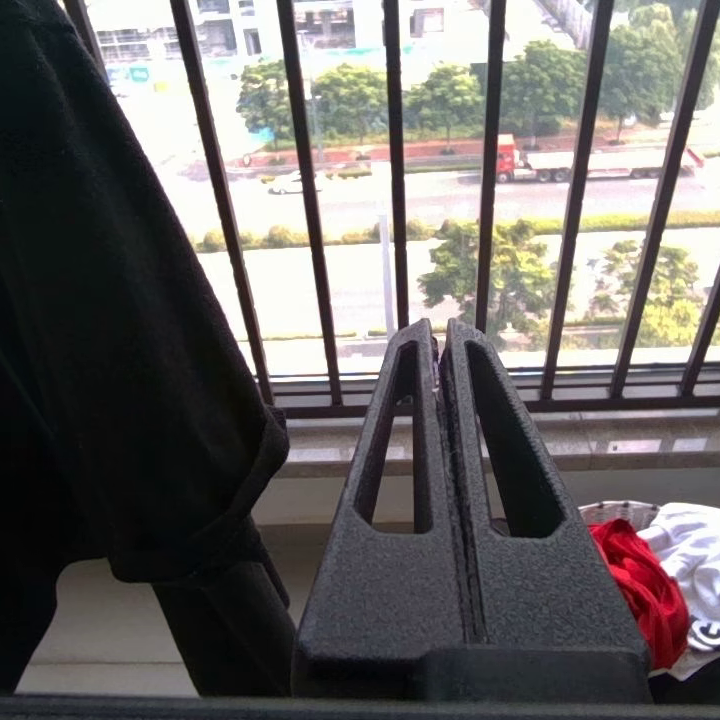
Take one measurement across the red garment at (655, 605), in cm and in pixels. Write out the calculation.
Real size ≈ 19.2 cm
Edge pixels: (616, 520), (679, 656)
Size in the image = √((679 − 616)² + (656 − 520)²) = 150 px
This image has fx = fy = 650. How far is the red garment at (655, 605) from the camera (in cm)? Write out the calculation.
Depth = focal length × real size ÷ size in the image = 650 × 19.2 ÷ 150 = 83.2 cm
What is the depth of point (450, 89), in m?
0.82
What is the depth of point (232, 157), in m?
0.89
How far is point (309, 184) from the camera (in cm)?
90.2
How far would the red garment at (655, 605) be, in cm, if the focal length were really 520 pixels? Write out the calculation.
Depth = focal length × real size ÷ size in the image = 520 × 19.2 ÷ 150 = 66.6 cm
